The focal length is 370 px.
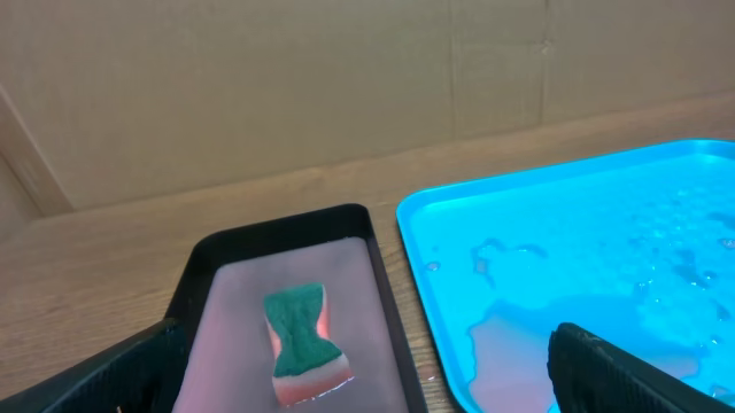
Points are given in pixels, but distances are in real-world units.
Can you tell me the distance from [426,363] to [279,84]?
0.45m

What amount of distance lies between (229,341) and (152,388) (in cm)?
26.1

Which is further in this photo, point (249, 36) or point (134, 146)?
point (134, 146)

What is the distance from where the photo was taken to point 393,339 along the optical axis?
28.7cm

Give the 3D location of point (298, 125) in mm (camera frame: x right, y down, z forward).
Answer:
(-115, -130, 591)

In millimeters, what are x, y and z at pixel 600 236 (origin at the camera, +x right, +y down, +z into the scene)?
(221, 28, 356)

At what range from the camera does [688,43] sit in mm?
571

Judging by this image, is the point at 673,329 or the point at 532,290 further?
the point at 532,290

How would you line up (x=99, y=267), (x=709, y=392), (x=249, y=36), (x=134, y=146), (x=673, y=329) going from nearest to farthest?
(x=709, y=392), (x=673, y=329), (x=99, y=267), (x=249, y=36), (x=134, y=146)

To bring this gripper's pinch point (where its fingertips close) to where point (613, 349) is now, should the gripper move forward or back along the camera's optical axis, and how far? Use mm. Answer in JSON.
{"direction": "back", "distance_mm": 18}

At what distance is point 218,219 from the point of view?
517 millimetres

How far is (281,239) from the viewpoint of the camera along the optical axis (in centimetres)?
41.2

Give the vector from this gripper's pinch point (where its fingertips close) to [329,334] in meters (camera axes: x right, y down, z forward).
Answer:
(-0.033, 0.070, 0.208)

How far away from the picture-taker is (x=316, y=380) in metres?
0.26

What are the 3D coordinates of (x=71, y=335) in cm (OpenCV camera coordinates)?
(-29.4, 12.6, 36.3)

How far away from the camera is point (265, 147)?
0.60 metres

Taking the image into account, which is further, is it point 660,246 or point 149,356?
point 660,246

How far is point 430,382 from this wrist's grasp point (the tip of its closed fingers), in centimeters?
19.4

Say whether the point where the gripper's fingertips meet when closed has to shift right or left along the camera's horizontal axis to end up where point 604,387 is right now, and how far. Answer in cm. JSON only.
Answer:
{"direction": "right", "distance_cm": 4.8}

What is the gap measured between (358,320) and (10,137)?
0.63m

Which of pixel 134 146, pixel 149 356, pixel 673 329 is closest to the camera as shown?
pixel 149 356

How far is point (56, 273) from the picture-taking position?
46.6 cm

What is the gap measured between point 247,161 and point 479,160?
1.208 feet

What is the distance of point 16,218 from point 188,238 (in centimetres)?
36.5

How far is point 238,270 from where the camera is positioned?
40.3 cm

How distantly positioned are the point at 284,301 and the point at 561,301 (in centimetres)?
22.7

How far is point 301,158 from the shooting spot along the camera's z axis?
24.34 inches
